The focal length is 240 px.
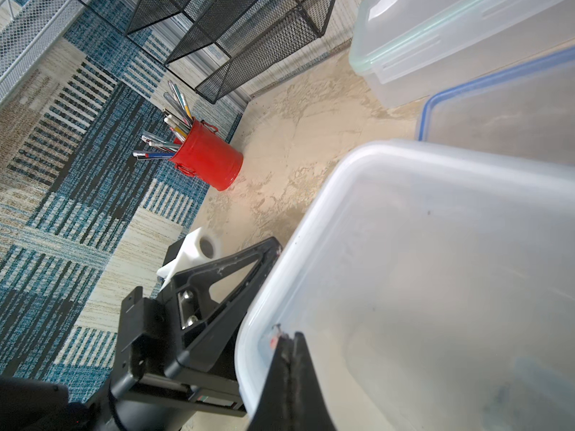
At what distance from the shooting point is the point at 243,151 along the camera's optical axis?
549 millimetres

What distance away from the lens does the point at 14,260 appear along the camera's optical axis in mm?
451

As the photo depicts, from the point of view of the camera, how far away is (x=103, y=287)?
53.9cm

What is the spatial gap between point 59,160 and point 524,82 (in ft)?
2.31

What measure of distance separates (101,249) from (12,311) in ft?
0.52

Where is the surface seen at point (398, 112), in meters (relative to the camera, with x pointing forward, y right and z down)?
(0.277, 0.128, -0.111)

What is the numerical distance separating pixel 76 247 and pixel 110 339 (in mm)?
207

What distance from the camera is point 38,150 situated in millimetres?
462

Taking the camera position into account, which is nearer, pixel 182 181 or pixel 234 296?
pixel 234 296

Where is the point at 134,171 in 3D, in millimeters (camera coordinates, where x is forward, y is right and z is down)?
(563, -353, -94)

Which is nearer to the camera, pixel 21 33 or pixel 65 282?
pixel 21 33

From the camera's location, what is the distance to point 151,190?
1.926ft

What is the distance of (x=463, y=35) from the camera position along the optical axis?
18.8 cm

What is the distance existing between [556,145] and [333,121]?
24.2 cm

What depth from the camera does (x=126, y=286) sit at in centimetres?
56.5

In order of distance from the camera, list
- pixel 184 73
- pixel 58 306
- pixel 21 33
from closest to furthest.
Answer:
pixel 21 33 → pixel 58 306 → pixel 184 73

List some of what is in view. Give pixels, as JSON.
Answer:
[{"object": "large lunch box", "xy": [434, 262]}]

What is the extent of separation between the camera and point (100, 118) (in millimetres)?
520
